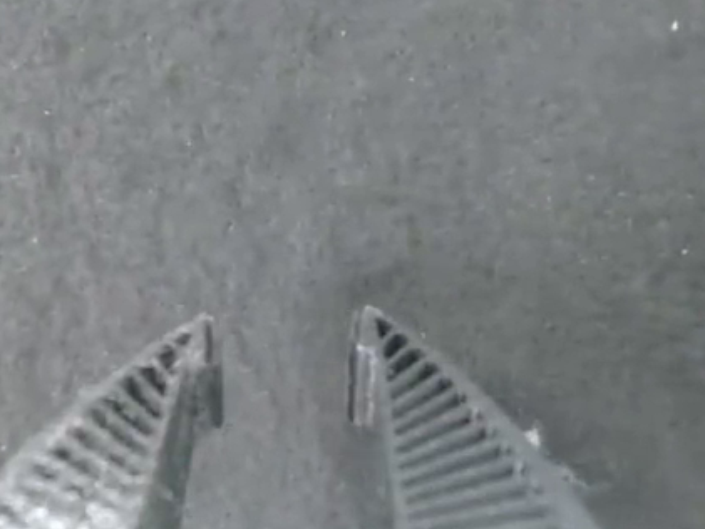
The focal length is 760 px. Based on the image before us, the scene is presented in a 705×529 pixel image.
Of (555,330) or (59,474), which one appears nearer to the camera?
(59,474)

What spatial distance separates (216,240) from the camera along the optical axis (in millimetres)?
157

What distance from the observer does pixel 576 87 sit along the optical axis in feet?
0.514

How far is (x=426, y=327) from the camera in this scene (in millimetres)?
151

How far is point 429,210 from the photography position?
154 mm

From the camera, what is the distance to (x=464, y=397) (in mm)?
111

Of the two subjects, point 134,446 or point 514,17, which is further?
point 514,17

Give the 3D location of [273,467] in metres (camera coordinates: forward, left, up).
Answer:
(0.148, 0.015, -0.040)

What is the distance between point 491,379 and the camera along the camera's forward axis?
14.8cm

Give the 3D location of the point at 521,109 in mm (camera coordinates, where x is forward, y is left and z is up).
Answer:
(157, -34, 31)

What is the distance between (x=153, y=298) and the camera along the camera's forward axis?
156mm

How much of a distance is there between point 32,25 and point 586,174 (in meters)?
0.126

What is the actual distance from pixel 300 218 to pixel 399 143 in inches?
1.01

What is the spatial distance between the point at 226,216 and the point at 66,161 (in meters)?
0.039

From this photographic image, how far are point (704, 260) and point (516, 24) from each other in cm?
5.9

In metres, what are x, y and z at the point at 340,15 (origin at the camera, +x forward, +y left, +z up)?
(0.163, 0.003, 0.054)

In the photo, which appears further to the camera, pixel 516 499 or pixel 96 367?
pixel 96 367

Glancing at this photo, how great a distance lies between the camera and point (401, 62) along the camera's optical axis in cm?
16.0

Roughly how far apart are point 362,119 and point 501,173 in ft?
0.100

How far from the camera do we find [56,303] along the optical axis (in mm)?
158

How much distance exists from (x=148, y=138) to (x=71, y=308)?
40 mm
